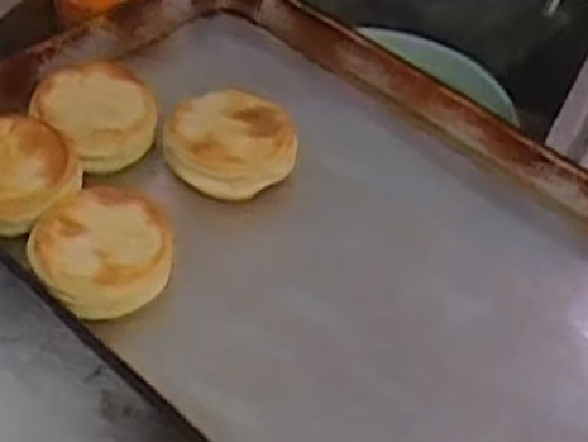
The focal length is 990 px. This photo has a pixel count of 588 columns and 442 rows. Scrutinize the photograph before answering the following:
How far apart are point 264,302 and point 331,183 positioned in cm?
16.7

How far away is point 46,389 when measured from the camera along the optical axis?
2.529 feet

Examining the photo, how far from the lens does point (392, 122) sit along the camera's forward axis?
3.154 feet

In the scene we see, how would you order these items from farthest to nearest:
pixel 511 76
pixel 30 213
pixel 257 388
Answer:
pixel 511 76 → pixel 30 213 → pixel 257 388

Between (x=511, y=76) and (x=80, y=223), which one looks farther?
(x=511, y=76)

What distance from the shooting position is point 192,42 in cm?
104.7

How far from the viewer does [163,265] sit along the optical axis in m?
0.748

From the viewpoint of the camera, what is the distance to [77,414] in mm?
755

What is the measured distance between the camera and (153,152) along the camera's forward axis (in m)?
0.891

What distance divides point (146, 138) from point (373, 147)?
0.223 m

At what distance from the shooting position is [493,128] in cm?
91.0

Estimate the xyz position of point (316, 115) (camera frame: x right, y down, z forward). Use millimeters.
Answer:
(23, -106, 1008)

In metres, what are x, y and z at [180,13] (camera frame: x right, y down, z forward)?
(-0.118, -0.215, 1.039)

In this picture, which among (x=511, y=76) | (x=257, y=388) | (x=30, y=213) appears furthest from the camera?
(x=511, y=76)

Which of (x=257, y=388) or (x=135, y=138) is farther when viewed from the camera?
(x=135, y=138)

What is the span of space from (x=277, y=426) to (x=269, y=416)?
0.037ft

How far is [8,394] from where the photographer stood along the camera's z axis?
766 millimetres

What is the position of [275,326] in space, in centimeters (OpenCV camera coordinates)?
(-1.5, 8.2, 77.0)

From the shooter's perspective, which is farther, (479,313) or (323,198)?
(323,198)

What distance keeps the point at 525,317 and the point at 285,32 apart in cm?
40.2

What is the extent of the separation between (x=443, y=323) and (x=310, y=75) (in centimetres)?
34.0

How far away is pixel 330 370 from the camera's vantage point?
2.427ft

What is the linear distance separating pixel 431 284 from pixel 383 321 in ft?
0.211
